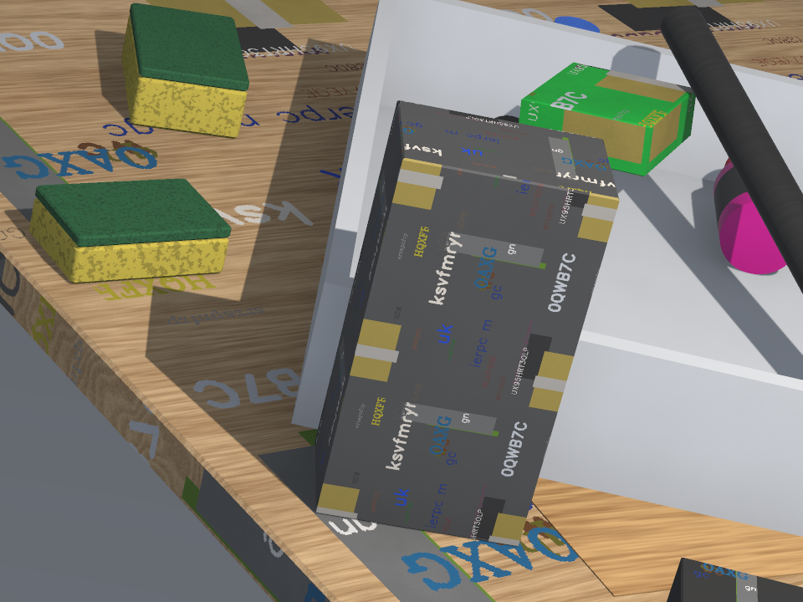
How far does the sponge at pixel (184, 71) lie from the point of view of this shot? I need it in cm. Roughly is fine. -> It's about 137 cm away.
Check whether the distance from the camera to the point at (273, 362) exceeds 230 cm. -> No
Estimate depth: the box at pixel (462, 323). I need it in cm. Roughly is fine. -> Depth: 103 cm.
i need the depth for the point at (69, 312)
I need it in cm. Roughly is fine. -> Close to 118 cm.
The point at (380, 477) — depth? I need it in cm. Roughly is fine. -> It's about 106 cm away.
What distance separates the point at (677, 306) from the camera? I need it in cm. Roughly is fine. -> The point at (677, 306) sits about 132 cm away.
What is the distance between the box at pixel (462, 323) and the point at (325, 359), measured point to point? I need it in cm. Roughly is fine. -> Around 11 cm.
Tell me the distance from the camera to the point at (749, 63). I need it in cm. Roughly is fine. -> It's roughly 169 cm from the lens.
